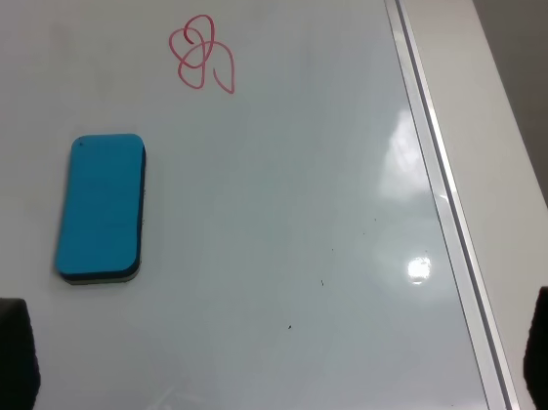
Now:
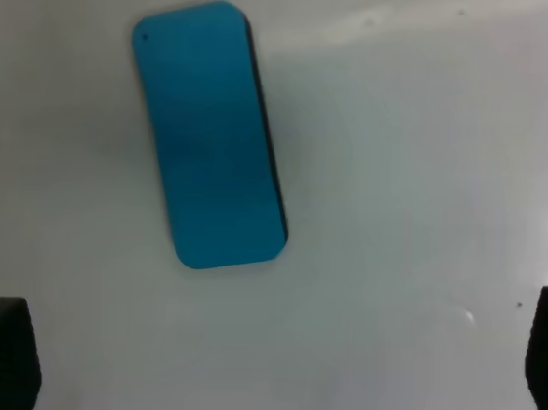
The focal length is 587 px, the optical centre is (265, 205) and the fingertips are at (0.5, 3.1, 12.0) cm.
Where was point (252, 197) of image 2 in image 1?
[120, 235]
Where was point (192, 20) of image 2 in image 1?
[113, 140]
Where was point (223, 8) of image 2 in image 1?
[133, 138]
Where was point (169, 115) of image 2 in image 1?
[80, 184]
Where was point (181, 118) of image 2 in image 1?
[87, 186]
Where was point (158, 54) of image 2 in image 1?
[86, 152]
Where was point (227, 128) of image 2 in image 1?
[115, 195]
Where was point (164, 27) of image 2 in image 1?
[94, 141]
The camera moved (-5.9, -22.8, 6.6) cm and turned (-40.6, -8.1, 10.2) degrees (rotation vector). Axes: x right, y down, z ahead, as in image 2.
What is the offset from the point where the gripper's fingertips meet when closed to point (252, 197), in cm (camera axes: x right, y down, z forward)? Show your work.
In image 1: (120, 235)
Lens distortion: small
With the camera's turn undone = (120, 235) rotated by (40.6, 8.1, -10.2) degrees = (151, -213)
Parallax in y = -213 - 197 = -410 px
Pixels from centre = -213 - 205 = -418 px
Depth = (focal length * move down - pixels from centre * move ahead) / parallax = (587 * (-22.8) - (-418) * 6.6) / (-410) = (-13383.6 - (-2758.8)) / (-410) = -10624.8 / (-410) = 25.9 cm
Right of the camera = (x - centre x) * depth / focal length = (252 - 265) * 25.9 / 587 = -0.6 cm
Down from the camera = (y - centre y) * depth / focal length = (197 - 205) * 25.9 / 587 = -0.4 cm
From the fingertips = (right, down, depth) - fingertips = (-0.6, -0.4, 25.9) - (0.5, 3.1, 12.0) = (-1.1, -3.5, 13.9) cm
Between the fingers? no
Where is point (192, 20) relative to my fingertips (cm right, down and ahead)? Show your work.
In image 1: (113, 140)
Lens distortion: small
With the camera's turn undone = (113, 140) rotated by (40.6, 8.1, -10.2) degrees = (98, -366)
Parallax in y = -366 - 20 = -386 px
Pixels from centre = -366 - 205 = -571 px
Depth = (focal length * move down - pixels from centre * move ahead) / parallax = (587 * (-22.8) - (-571) * 6.6) / (-386) = (-13383.6 - (-3768.6)) / (-386) = -9615 / (-386) = 24.9 cm
Right of the camera = (x - centre x) * depth / focal length = (192 - 265) * 24.9 / 587 = -3.1 cm
Down from the camera = (y - centre y) * depth / focal length = (20 - 205) * 24.9 / 587 = -7.8 cm
From the fingertips = (right, down, depth) - fingertips = (-3.1, -7.8, 24.9) - (0.5, 3.1, 12.0) = (-3.6, -10.9, 12.9) cm
Between the fingers? no
